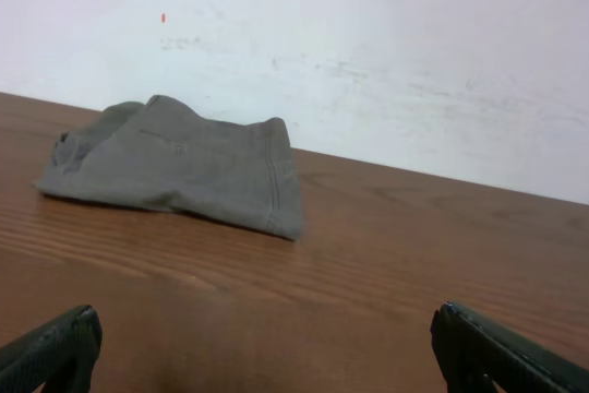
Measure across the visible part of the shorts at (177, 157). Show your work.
Actual span ≈ 30.0 cm
Opposite edges: (59, 136), (297, 180)
Span in the image = √((297 − 59)² + (180 − 136)²) = 242 px
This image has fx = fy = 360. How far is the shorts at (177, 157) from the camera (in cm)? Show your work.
Depth = focal length × actual span ÷ span in the image = 360 × 30.0 ÷ 242 = 44.6 cm
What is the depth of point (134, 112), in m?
0.489
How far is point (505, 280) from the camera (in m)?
0.406
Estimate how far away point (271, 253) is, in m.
0.368
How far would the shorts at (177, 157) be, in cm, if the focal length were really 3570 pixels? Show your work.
Depth = focal length × actual span ÷ span in the image = 3570 × 30.0 ÷ 242 = 442.6 cm
